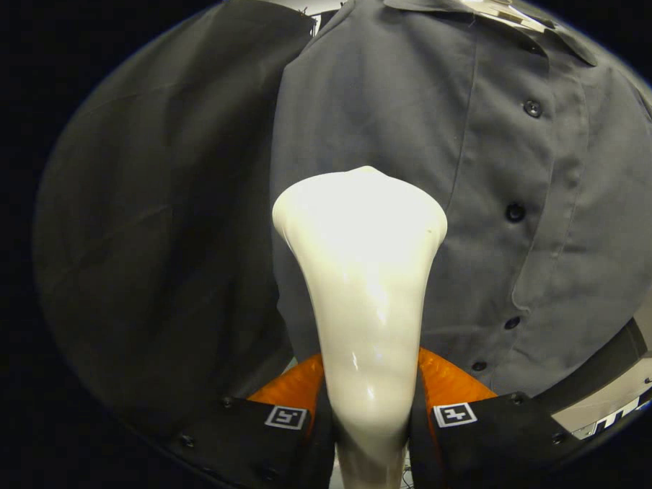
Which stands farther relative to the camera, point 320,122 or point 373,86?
point 320,122

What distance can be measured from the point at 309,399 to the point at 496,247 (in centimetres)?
17.2

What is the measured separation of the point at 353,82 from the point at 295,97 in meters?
0.056

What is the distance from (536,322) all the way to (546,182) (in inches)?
5.98

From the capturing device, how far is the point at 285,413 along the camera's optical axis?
6.4cm

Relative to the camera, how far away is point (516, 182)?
123 mm

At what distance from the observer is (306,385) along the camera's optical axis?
0.306ft

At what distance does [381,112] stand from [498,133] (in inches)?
3.44

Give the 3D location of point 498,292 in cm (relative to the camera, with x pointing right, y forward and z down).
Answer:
(13.9, 15.2, 4.5)

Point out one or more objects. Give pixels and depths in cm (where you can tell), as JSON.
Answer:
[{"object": "grey button-up shirt", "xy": [554, 200], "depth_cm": 11.1}, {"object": "white garment steamer", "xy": [363, 273]}]

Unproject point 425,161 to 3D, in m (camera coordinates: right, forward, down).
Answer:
(0.068, 0.149, -0.069)

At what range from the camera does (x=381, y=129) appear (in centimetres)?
15.0

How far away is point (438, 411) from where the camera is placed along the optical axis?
0.056 m

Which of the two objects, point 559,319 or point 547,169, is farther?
point 559,319

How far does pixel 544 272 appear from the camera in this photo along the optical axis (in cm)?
13.0

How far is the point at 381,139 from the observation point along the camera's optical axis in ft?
0.504

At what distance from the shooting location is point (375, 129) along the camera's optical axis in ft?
0.496
